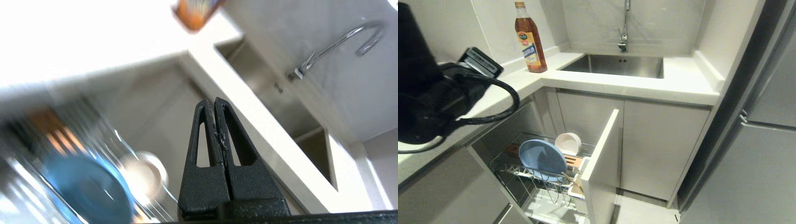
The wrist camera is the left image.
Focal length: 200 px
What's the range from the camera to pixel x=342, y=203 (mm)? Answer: 481
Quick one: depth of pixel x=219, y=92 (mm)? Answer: 444
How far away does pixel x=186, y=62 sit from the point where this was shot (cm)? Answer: 45.4
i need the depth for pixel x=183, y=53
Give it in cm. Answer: 43.9
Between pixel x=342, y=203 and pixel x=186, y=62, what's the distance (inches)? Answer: 19.7
